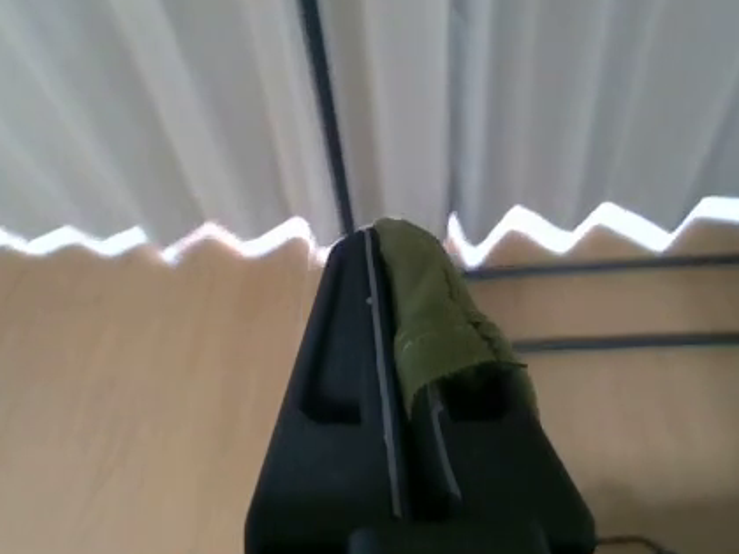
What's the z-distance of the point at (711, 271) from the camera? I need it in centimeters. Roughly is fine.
Close to 108 cm.
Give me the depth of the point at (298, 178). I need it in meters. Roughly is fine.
I'd estimate 1.11 m.
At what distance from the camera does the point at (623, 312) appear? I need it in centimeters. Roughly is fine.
The point at (623, 312) sits about 105 cm away.
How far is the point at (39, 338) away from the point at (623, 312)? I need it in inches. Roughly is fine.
That's roughly 46 in.
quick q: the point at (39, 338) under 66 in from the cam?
Yes.
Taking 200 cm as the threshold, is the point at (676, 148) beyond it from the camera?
No.
